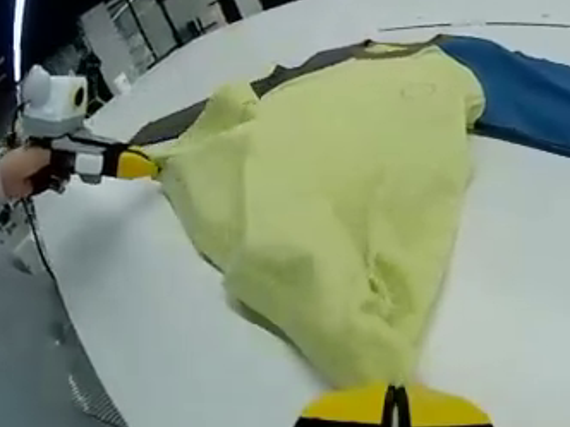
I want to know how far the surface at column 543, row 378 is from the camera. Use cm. About 10.1 centimeters.
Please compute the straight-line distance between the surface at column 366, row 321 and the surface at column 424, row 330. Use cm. Approximately 2.7 centimeters.
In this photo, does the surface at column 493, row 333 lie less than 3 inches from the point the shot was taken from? Nope
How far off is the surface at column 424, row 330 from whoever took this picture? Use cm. The camera is 14.4 centimeters from the surface at column 424, row 330.
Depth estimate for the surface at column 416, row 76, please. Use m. 0.316 meters.
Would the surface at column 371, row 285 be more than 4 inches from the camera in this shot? Yep
